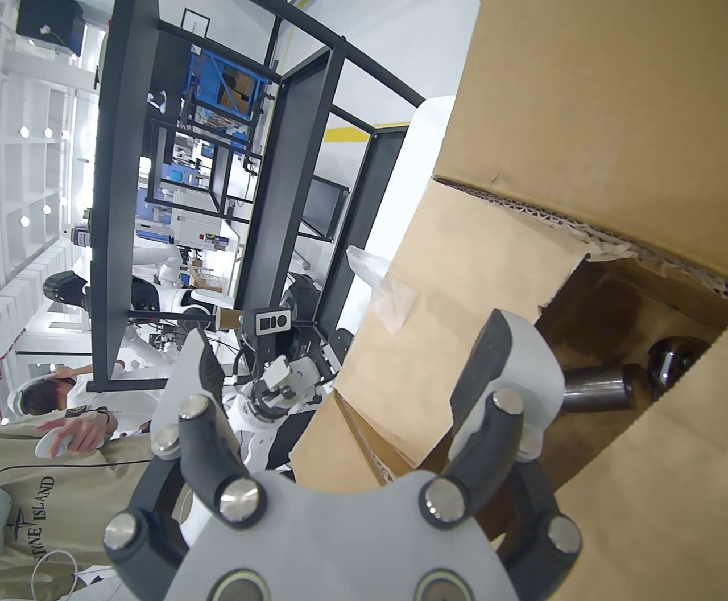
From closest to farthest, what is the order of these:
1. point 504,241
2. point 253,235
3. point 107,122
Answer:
point 504,241 < point 107,122 < point 253,235

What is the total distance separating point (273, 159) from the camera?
784 millimetres

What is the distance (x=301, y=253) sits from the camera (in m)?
2.088

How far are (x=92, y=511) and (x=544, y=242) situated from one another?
917 mm

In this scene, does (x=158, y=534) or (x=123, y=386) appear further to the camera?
(x=123, y=386)

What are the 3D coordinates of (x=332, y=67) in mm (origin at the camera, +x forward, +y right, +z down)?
(503, -38, -457)

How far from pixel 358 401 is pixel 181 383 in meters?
0.193

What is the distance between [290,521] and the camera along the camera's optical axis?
0.177 feet

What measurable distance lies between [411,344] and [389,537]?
0.163m

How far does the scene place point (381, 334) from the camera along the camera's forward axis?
0.238 metres

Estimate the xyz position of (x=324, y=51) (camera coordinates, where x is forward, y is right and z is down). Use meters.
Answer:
(0.525, -0.056, -0.514)

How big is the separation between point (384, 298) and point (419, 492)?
0.601 ft

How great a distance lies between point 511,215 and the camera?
15.8cm

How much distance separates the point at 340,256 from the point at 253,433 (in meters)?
0.742

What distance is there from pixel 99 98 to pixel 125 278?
409mm

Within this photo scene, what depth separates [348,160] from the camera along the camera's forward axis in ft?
5.688

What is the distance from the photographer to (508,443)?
6.8 cm

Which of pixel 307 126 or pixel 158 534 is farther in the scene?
pixel 307 126

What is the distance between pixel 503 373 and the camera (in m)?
0.079

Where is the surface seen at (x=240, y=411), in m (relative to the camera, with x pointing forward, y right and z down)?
(0.389, -0.158, 0.153)

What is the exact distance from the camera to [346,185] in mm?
1709

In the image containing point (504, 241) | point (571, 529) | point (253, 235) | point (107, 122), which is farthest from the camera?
point (253, 235)

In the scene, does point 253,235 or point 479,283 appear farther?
point 253,235
